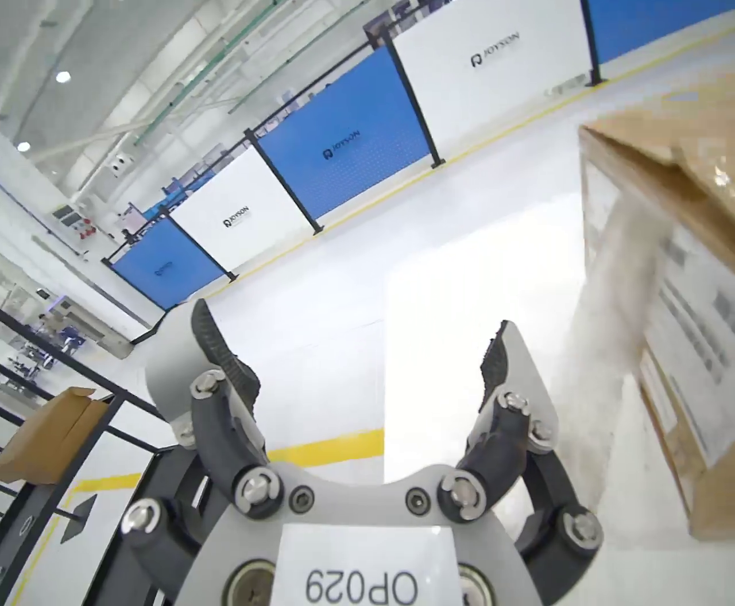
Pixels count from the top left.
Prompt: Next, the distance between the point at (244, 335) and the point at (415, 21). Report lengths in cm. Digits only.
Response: 291

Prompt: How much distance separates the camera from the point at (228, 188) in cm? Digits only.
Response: 293

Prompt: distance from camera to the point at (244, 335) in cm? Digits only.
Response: 232

